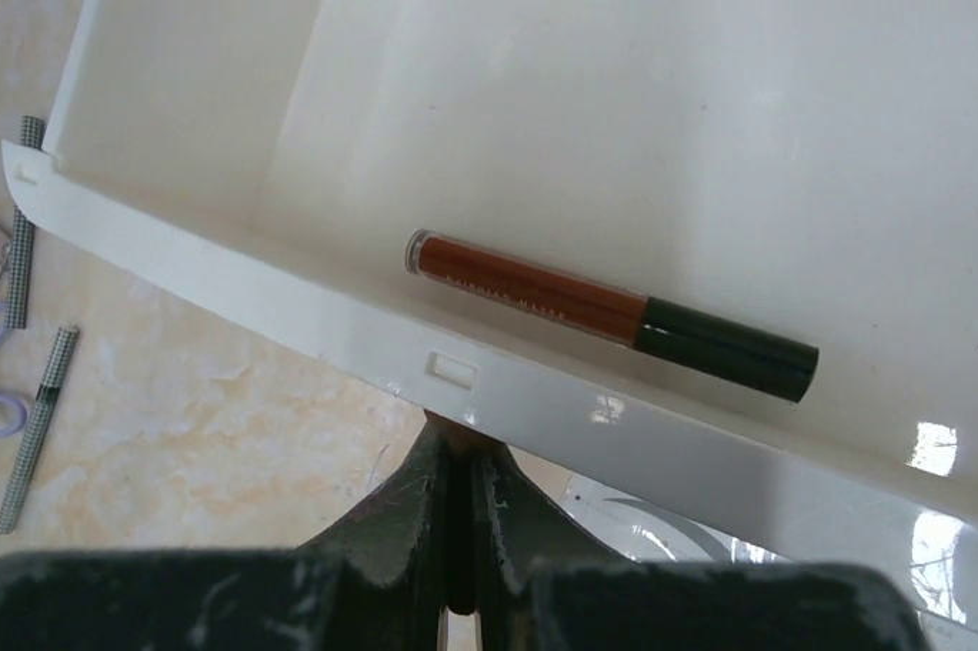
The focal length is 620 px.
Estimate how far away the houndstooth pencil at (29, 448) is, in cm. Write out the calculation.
Physical size ≈ 13.0 cm
Edge pixels: (2, 533), (70, 327)
Size in pixels = √((70 - 2)² + (533 - 327)²) = 217 px
Depth = focal length × physical size / size in pixels = 620 × 13.0 / 217 = 37.1 cm
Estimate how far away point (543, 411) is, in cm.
10.5
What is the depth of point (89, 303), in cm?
35.4
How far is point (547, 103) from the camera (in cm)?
17.1
